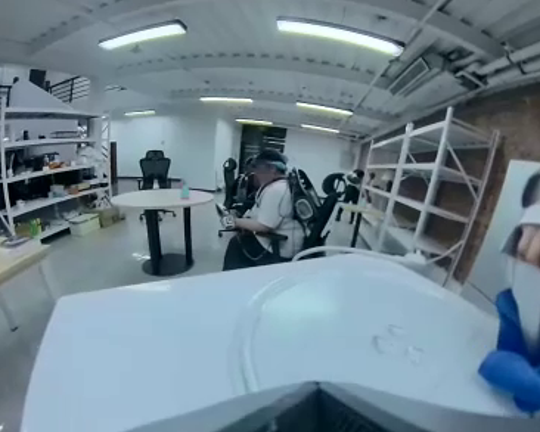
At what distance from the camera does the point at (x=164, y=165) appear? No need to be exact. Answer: 3.6 m.
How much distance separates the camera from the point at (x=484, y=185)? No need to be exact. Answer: 1.6 m.
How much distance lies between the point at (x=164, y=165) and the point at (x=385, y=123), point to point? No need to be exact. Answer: 4.7 m.
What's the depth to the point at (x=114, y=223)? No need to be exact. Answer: 3.5 m.
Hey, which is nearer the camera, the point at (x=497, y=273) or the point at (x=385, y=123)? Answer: The point at (x=497, y=273).
